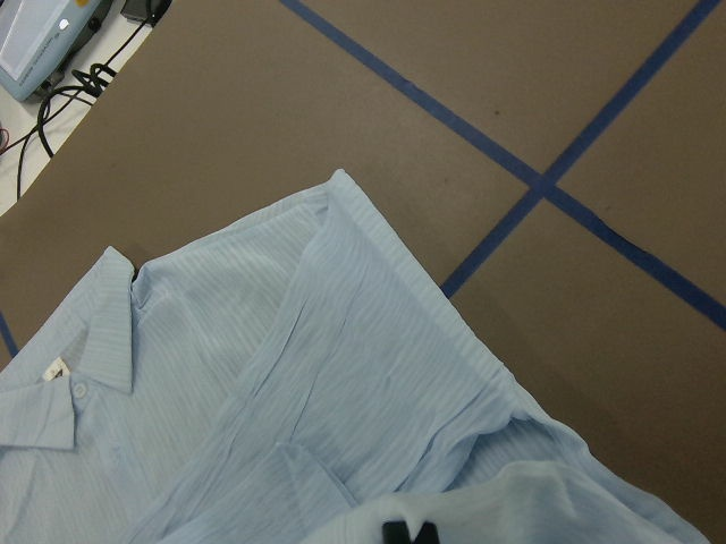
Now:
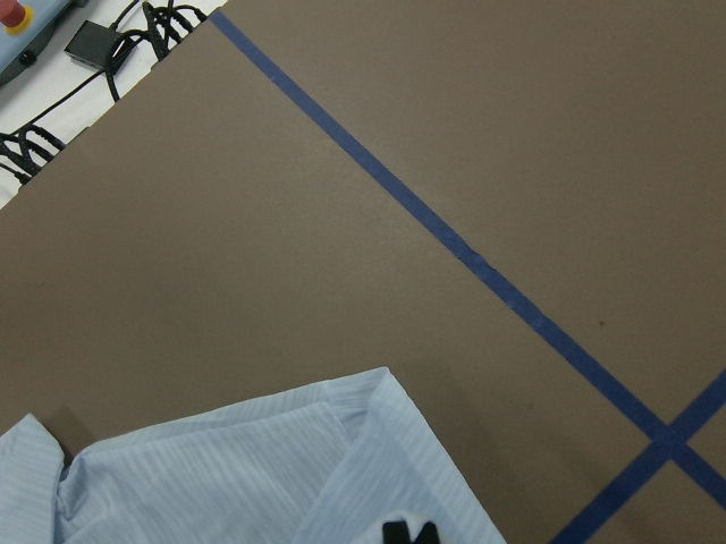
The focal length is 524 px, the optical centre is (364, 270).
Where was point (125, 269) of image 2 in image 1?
[167, 142]
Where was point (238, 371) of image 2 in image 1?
[246, 195]
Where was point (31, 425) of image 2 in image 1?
[111, 252]
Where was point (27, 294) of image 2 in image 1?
[103, 172]
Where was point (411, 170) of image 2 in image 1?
[361, 31]
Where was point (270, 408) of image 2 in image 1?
[266, 212]
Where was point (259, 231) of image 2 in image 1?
[255, 97]
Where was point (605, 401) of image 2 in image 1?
[497, 167]
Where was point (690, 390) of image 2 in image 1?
[559, 147]
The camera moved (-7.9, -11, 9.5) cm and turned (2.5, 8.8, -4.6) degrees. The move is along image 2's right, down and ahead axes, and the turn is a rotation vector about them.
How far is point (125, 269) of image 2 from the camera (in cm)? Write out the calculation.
Same point in image 1: (167, 142)
Lens distortion: small
Corrected for the turn = (167, 142) rotated by (-2.5, -8.8, 4.6) degrees = (83, 138)
Shift in y = 138 - 269 = -131 px
Pixels from centre = 138 - 270 = -132 px
Depth = (focal length * move down - pixels from centre * move ahead) / shift = (524 * (-11) - (-132) * 9.5) / (-131) = (-5764 - (-1254)) / (-131) = -4510 / (-131) = 34.4 cm
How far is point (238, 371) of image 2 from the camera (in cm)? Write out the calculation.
Same point in image 1: (246, 195)
Lens distortion: small
Corrected for the turn = (246, 195) rotated by (-2.5, -8.8, 4.6) degrees = (165, 202)
Shift in y = 202 - 371 = -169 px
Pixels from centre = 202 - 270 = -68 px
Depth = (focal length * move down - pixels from centre * move ahead) / shift = (524 * (-11) - (-68) * 9.5) / (-169) = (-5764 - (-646)) / (-169) = -5118 / (-169) = 30.3 cm
